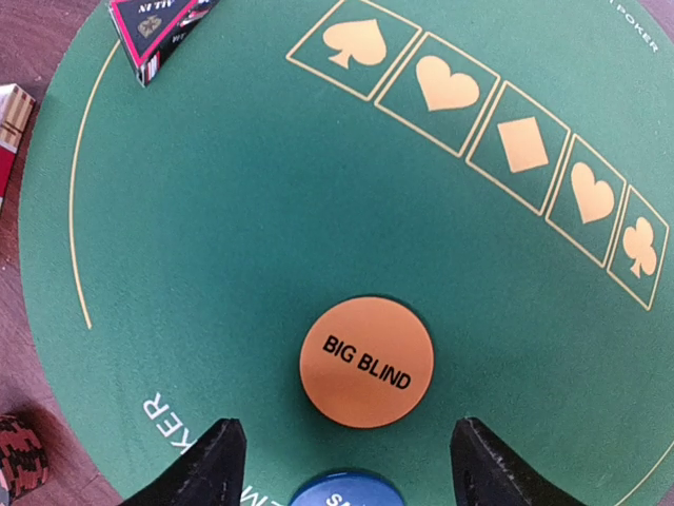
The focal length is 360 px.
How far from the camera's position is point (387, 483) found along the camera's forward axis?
12.0 centimetres

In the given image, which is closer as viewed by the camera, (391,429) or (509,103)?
(391,429)

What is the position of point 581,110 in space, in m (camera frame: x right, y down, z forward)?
(0.130, -0.076, 0.153)

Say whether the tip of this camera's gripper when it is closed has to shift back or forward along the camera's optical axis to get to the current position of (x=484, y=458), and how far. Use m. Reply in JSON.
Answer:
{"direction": "back", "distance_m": 0.024}

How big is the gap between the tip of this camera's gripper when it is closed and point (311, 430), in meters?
0.035

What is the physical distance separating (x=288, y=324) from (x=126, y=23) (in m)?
0.162

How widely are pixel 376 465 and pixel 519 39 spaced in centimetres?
21.9

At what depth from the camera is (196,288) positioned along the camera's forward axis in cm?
12.6

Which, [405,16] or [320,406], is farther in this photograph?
[405,16]

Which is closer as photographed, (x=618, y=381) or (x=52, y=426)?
(x=52, y=426)

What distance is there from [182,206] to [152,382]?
0.070 metres

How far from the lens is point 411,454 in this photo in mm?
123

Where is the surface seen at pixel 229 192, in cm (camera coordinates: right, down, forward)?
(-4.3, -2.2, 13.1)

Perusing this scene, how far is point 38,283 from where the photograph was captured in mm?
119

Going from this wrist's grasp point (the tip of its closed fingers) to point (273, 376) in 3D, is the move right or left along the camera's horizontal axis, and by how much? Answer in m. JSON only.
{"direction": "left", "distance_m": 0.027}

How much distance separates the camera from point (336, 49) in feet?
0.473

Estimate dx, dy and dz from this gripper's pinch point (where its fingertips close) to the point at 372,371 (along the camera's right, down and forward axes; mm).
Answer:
(9, -11, 32)

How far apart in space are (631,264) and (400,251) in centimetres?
12.9

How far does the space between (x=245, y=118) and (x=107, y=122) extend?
2.65 inches

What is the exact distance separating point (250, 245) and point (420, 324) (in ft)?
0.228

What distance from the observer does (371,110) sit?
0.141m

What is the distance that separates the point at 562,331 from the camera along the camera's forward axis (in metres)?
0.135

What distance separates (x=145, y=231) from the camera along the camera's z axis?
0.127 m

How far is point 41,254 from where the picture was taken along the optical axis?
0.121 metres

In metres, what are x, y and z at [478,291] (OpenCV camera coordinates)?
(0.054, 0.016, 0.134)
